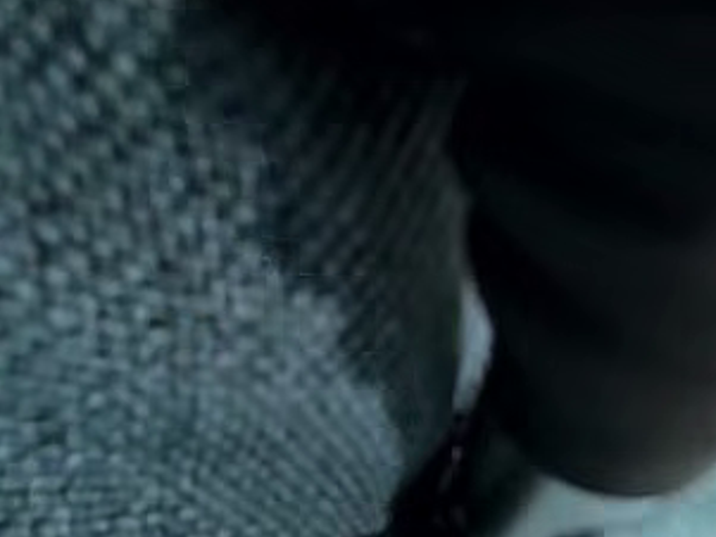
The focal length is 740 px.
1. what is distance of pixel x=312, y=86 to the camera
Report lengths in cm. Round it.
7 cm
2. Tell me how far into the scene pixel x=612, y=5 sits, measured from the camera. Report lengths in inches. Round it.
2 in
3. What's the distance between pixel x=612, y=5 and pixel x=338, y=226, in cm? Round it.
3 cm
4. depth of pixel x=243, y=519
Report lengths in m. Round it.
0.07 m
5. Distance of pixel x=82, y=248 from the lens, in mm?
69 mm
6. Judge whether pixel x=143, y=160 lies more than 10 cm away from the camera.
No
